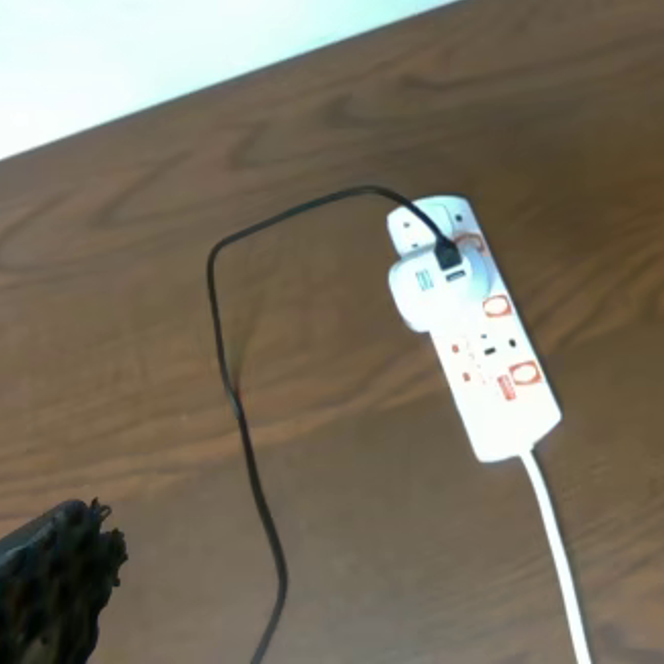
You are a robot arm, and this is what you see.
(1) How far laterally do the gripper fingers have to travel to be aligned with the white adapter at (455,304)? Answer in mm. A rough figure will do.
Solution: right: 28
(2) what's the forward distance to the white adapter at (455,304) from the fingertips along the gripper's pointing direction
Answer in mm. A rough figure will do. Just the number.
Solution: 341
